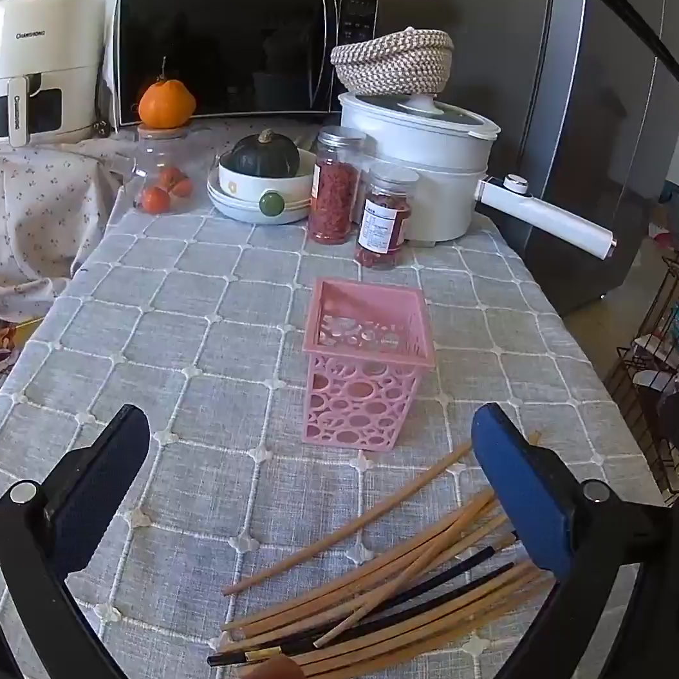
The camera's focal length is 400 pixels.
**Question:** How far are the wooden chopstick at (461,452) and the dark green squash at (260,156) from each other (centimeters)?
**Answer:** 44.5 cm

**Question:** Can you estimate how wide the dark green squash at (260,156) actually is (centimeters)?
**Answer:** 9.8 cm

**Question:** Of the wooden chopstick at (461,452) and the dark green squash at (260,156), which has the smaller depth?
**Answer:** the wooden chopstick

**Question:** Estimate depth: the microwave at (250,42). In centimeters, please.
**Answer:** 55.6 cm

